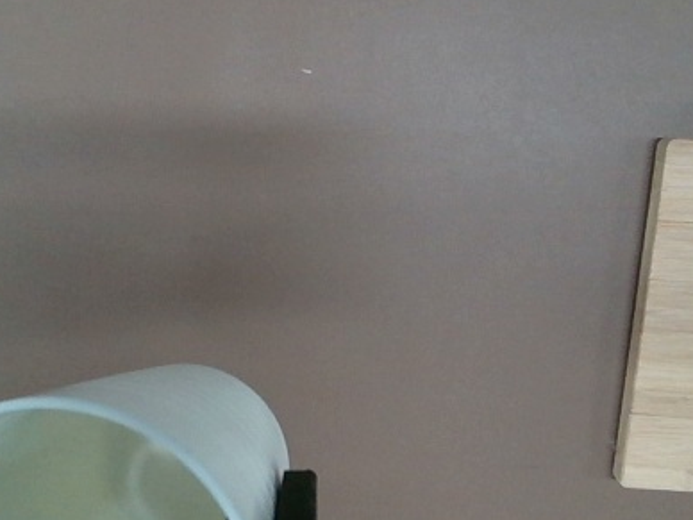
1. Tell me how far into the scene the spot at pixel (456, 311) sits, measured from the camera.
0.471 metres
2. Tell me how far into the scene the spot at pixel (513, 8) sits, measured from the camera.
0.434 metres
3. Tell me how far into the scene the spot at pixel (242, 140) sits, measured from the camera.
0.451 metres
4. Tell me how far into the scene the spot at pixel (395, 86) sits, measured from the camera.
0.443 metres
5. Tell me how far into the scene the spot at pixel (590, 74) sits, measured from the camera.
0.441 metres
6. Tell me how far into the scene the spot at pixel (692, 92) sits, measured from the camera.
0.442 metres
